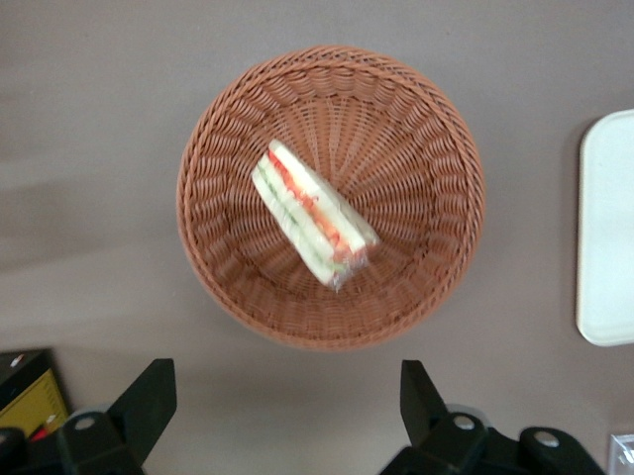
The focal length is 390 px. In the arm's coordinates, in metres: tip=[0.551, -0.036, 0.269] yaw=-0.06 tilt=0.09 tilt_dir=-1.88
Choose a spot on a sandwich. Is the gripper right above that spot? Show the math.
Sandwich: pixel (311, 218)
Going straight down, the gripper lands at: (307, 260)
Error right in the image: about 0.003 m
Error up in the image: about 0.031 m
Image right, in the arm's axes = (cos(yaw), sin(yaw)) = (cos(-0.06), sin(-0.06)) = (0.998, -0.060)
Image up, in the arm's axes = (-sin(yaw), cos(yaw)) = (0.060, 0.998)
Move = error right * image right + error up * image up = 0.003 * (0.998, -0.060) + 0.031 * (0.060, 0.998) = (0.005, 0.031) m
New position = tip + move = (0.551, -0.036) + (0.005, 0.031) = (0.556, -0.005) m
Length of the move = sqrt(0.005^2 + 0.031^2) = 0.031 m
Lined up (within 0.02 m)? 0.031 >= 0.02, so no
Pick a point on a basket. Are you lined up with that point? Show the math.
Basket: pixel (431, 287)
Going straight down, the gripper lands at: (307, 260)
Error right in the image: about 0.122 m
Error up in the image: about -0.052 m
Image right, in the arm's axes = (cos(yaw), sin(yaw)) = (cos(-0.06), sin(-0.06)) = (0.998, -0.060)
Image up, in the arm's axes = (-sin(yaw), cos(yaw)) = (0.060, 0.998)
Move = error right * image right + error up * image up = 0.122 * (0.998, -0.060) + (-0.052) * (0.060, 0.998) = (0.119, -0.059) m
New position = tip + move = (0.551, -0.036) + (0.119, -0.059) = (0.670, -0.095) m
Length of the move = sqrt(0.119^2 + (-0.059)^2) = 0.133 m
Lined up (within 0.02 m)? 0.133 >= 0.02, so no
